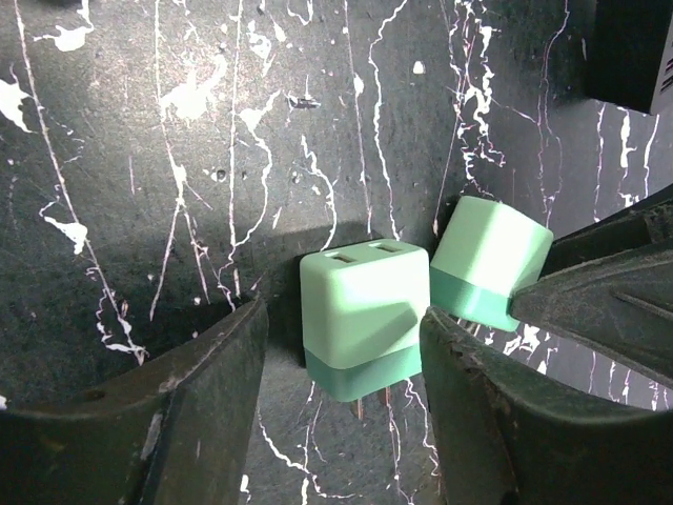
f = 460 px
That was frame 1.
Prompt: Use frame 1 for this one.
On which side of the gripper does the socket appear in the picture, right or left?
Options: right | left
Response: right

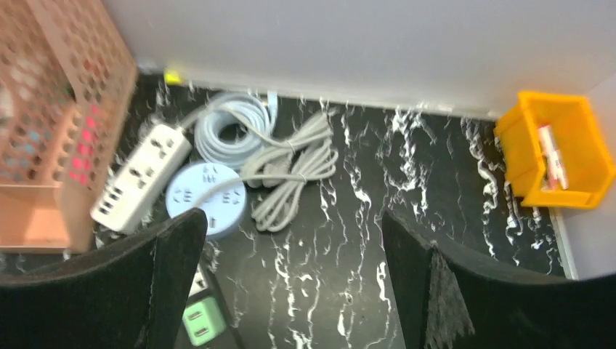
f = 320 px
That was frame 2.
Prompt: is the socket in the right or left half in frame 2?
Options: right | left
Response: left

